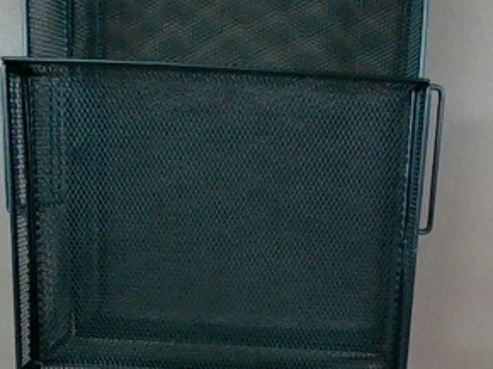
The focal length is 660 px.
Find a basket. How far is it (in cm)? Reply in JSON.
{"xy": [143, 249], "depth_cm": 53.1}
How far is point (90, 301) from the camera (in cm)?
52.5
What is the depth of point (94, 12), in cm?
50.1
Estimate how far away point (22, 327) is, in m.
0.41
